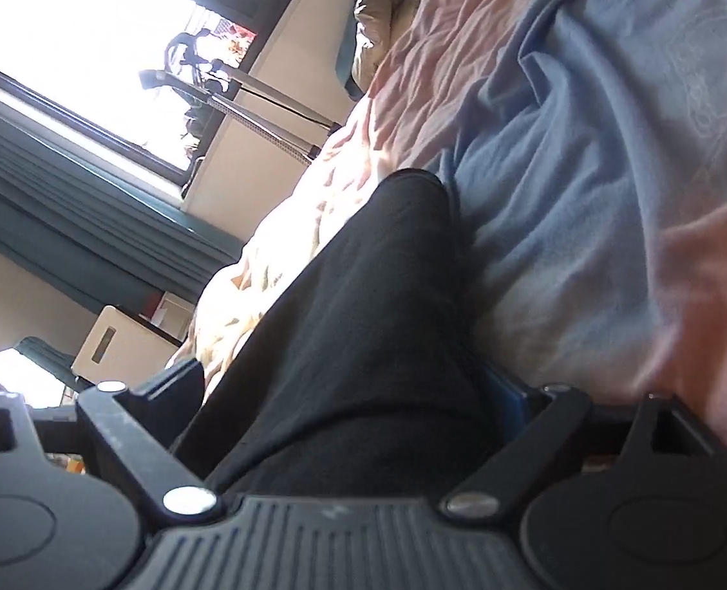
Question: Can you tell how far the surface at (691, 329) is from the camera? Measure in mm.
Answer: 96 mm

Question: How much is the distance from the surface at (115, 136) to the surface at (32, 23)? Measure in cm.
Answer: 68.3 cm

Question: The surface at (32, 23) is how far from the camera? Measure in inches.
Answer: 57.5 in

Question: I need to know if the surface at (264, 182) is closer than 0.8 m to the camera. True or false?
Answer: false

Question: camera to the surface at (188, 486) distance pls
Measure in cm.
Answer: 6.2 cm

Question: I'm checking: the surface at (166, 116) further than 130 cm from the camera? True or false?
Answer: true

